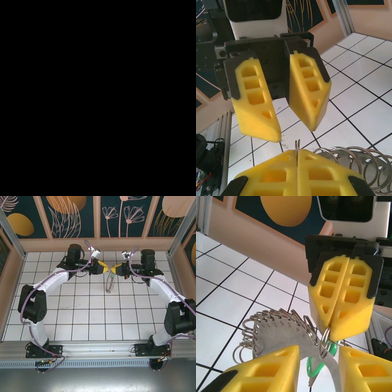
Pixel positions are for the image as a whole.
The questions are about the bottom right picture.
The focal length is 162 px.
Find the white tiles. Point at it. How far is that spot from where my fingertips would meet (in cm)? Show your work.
Where the fingertips would meet: pixel (319, 353), depth: about 9.4 cm
White tiles: pixel (223, 298), depth: about 40.9 cm
Ahead = object depth - fingertip depth = 40.9 - 9.4 = 31.5 cm
Right of the fingertips: about -23.9 cm
Down from the fingertips: about -2.6 cm
Straight-line distance = sqrt(ahead^2 + right^2 + down^2) = sqrt(31.5^2 + (-23.9)^2 + (-2.6)^2) = 39.6 cm
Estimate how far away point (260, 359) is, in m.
0.073
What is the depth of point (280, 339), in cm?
12.3
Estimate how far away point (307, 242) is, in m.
0.161
